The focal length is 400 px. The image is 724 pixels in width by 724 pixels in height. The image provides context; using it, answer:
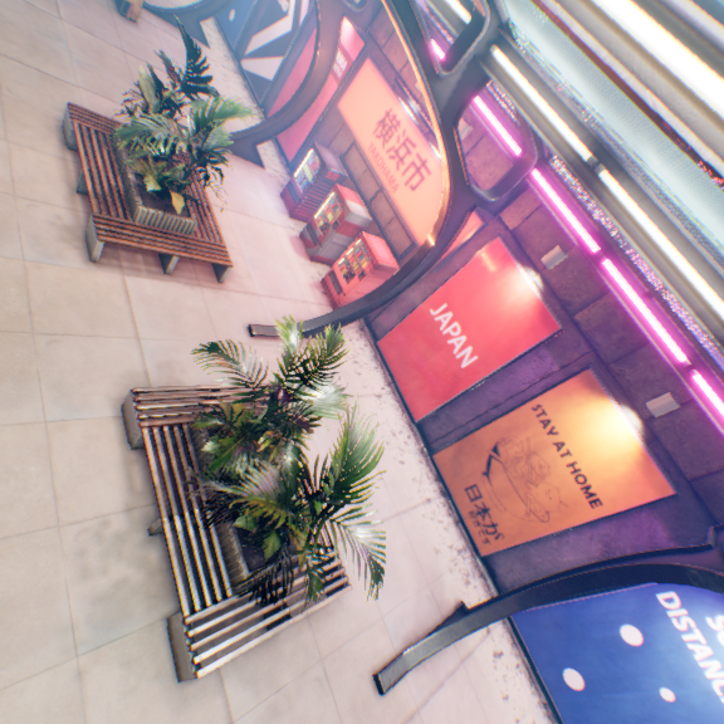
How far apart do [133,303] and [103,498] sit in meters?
3.72

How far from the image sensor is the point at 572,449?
27.0ft

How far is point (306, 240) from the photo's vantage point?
12635 mm

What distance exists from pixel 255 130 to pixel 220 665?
44.4 feet

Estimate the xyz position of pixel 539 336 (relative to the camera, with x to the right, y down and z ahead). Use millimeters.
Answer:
(3835, -542, 8718)

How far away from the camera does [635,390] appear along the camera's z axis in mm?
7624

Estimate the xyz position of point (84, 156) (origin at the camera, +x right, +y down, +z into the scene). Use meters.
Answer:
(-5.47, -4.05, 8.05)

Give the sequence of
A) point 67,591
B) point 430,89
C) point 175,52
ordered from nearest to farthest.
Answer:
point 67,591, point 430,89, point 175,52

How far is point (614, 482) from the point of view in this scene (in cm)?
773

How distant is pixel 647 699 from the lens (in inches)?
287

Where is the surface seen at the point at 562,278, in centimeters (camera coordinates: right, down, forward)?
(421, -174, 853)

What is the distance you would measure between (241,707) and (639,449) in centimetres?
771

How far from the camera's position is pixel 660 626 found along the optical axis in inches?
283

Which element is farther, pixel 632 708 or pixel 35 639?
pixel 632 708

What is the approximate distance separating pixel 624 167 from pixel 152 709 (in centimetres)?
809

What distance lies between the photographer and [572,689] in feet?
26.7

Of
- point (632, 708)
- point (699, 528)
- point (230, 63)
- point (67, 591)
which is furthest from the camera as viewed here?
point (230, 63)

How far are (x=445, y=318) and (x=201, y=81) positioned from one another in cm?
727

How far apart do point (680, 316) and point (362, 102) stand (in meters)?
10.1

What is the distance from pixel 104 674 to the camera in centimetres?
454

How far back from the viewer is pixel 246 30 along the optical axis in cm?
1699

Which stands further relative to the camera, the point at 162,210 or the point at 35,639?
the point at 162,210

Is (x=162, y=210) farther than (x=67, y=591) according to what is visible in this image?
Yes
